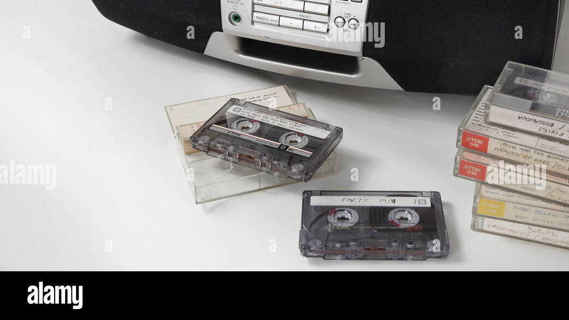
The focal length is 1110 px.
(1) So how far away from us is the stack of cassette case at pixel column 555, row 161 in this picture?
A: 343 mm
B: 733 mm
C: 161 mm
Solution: B: 733 mm
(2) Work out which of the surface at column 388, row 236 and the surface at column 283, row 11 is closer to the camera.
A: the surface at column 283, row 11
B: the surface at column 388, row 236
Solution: B: the surface at column 388, row 236
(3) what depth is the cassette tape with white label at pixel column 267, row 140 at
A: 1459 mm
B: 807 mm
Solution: B: 807 mm
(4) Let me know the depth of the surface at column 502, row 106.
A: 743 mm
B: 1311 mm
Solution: A: 743 mm
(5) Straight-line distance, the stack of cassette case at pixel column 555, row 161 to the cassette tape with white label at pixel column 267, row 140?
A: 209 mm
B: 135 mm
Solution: A: 209 mm
